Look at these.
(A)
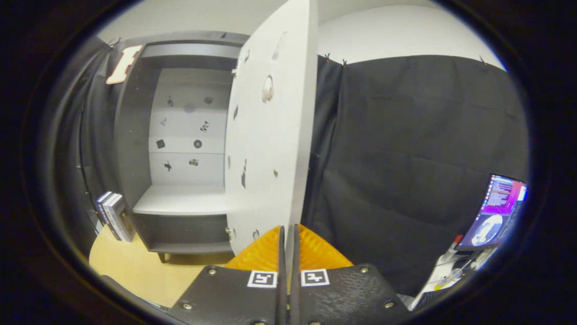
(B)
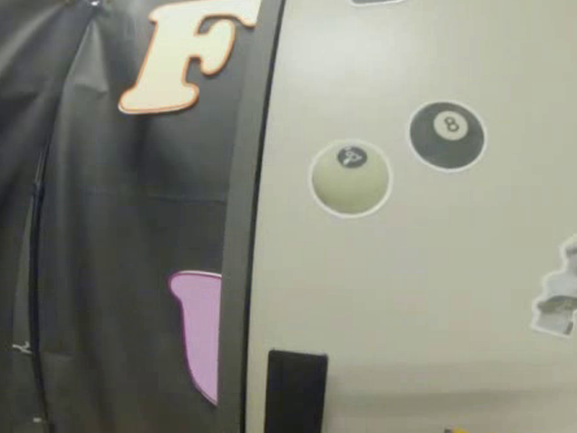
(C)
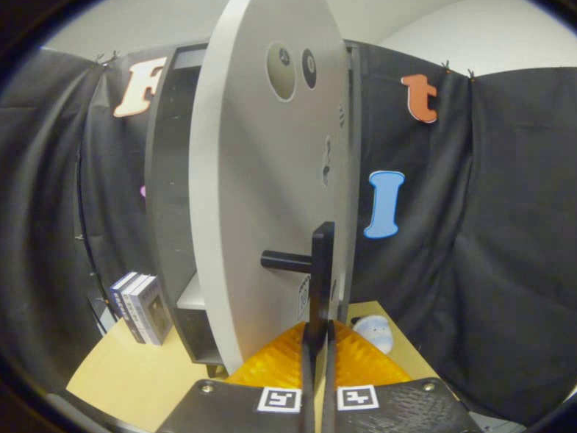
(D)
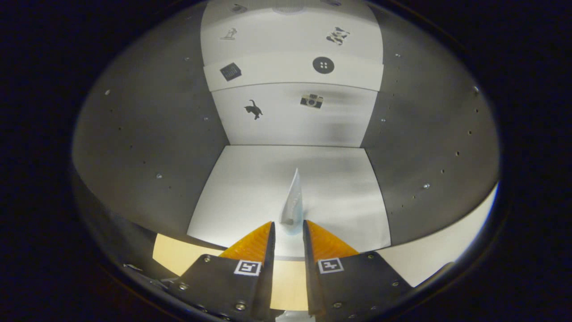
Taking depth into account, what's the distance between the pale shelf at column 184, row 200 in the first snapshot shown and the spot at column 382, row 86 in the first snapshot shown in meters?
Around 1.102 metres.
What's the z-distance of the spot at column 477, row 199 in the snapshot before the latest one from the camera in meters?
0.665 metres from the camera.
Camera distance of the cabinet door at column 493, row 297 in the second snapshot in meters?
0.192 metres, roughly.
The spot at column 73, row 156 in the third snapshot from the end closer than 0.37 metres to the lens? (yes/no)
no
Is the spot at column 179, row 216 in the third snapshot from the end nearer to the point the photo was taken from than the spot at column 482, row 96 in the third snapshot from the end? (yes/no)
no
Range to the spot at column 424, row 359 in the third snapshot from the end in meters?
Roughly 0.192 metres from the viewpoint.
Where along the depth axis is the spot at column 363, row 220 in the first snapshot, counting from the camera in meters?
About 0.796 metres from the camera.
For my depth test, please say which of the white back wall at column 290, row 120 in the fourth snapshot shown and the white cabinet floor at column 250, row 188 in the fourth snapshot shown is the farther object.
the white back wall
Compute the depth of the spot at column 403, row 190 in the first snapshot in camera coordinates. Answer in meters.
0.626 metres or so.
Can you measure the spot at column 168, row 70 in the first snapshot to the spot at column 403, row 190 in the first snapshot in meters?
1.244 metres
